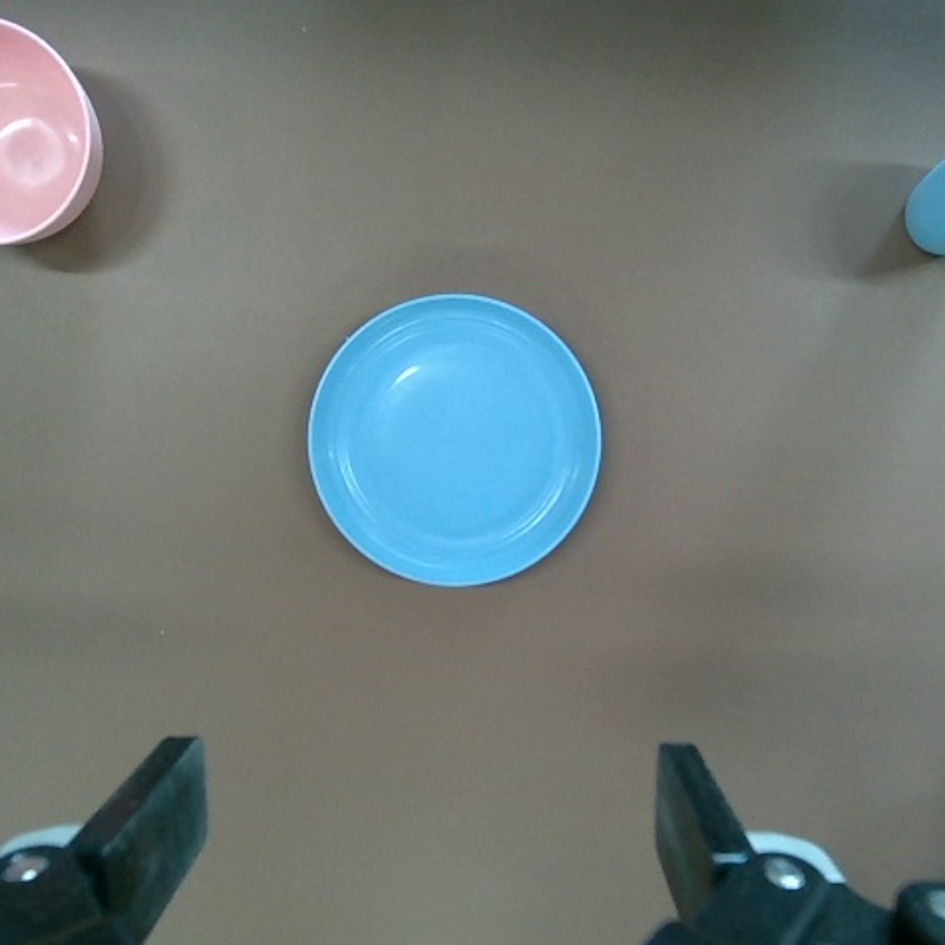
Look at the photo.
The depth at the blue plate at <456, 440> is five hundred forty-five millimetres.
The gripper's vertical error to the blue plate at <456, 440>, expressed in its own frame, is forty-three millimetres up.
